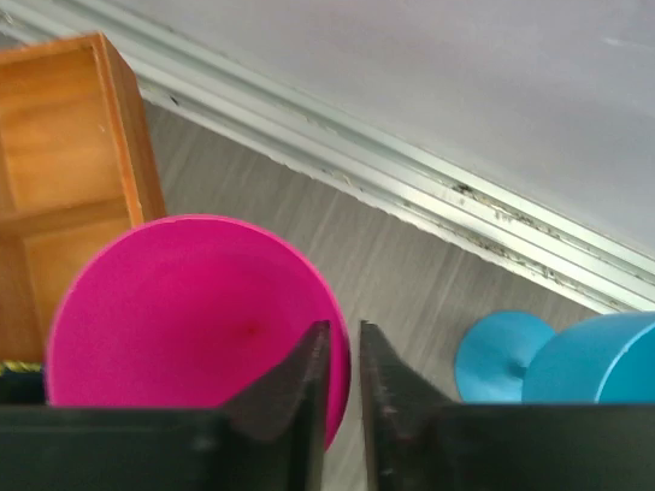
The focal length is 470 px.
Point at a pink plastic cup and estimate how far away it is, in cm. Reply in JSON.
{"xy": [193, 303], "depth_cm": 16.8}
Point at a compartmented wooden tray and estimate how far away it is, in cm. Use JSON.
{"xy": [64, 171], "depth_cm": 28.6}
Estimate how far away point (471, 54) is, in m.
0.231
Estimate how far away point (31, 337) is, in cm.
26.5
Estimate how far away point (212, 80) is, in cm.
33.2
